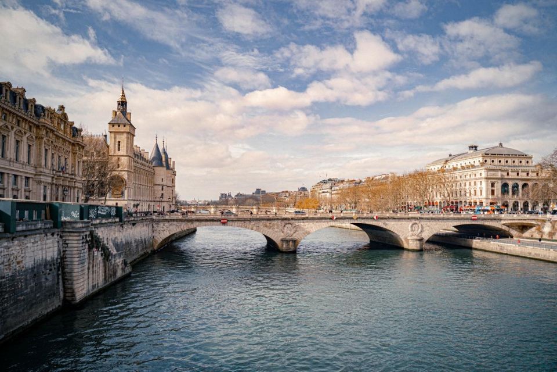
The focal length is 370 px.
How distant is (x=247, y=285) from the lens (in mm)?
30984

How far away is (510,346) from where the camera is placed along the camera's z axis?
62.7ft

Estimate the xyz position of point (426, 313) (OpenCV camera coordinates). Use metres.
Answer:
(9.50, 8.19, 23.97)

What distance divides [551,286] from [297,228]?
90.7ft

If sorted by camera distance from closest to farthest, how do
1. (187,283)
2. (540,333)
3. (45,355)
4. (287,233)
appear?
(45,355), (540,333), (187,283), (287,233)

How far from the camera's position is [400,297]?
27.7 m

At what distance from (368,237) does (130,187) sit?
45895 millimetres

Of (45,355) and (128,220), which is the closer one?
(45,355)

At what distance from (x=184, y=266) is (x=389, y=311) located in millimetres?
22337

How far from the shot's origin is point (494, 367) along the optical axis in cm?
1695

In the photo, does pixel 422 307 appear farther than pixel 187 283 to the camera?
No

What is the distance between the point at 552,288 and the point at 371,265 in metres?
16.1

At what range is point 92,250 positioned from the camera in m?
26.1

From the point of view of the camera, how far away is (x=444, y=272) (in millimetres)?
36625

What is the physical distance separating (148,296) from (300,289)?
11674 millimetres

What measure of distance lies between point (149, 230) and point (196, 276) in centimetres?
1390

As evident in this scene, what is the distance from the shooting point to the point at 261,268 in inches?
1522

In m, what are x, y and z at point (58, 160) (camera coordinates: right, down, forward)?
(-26.01, -2.99, 44.12)

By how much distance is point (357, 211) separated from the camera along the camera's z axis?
74750mm

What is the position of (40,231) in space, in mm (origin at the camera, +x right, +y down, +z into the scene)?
(-13271, 2544, 20812)

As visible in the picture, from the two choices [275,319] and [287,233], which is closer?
[275,319]

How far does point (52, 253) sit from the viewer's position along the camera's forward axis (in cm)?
2202

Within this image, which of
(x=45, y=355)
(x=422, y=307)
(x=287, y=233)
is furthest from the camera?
(x=287, y=233)
